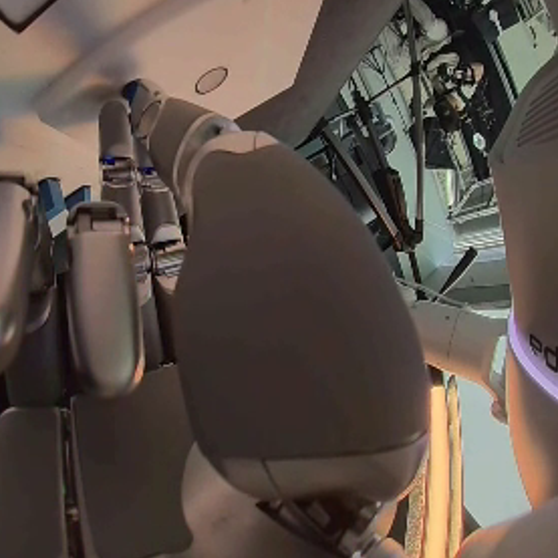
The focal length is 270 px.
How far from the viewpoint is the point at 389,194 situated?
70.8 cm

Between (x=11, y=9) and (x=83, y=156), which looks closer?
(x=11, y=9)

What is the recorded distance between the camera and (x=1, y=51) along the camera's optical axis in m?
0.04

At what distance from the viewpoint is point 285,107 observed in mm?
305

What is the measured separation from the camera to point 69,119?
8.7 centimetres

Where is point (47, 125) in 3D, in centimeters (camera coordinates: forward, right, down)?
(8.4, -10.5, -5.3)

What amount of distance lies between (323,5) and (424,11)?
2.59 metres

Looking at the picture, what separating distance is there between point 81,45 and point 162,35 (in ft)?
0.11

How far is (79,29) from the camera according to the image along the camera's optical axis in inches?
2.22

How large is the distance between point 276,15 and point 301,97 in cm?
19.7

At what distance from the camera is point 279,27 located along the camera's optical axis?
0.13m

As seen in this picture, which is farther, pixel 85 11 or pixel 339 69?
pixel 339 69

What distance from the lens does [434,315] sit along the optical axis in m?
0.48

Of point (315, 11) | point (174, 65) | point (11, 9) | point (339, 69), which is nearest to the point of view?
point (11, 9)

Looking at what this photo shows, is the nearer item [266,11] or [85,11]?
[85,11]

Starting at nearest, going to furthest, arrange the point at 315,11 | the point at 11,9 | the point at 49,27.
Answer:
the point at 11,9
the point at 49,27
the point at 315,11

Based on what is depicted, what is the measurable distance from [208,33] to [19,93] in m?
0.09

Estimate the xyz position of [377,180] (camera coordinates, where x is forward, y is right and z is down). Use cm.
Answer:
(76.4, 29.7, -21.6)

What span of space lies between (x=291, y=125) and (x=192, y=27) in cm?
34.7

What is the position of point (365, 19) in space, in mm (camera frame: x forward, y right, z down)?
(194, 90, -176)

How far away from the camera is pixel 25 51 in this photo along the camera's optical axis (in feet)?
0.15

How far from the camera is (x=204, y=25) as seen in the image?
90 millimetres

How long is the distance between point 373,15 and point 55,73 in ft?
0.84
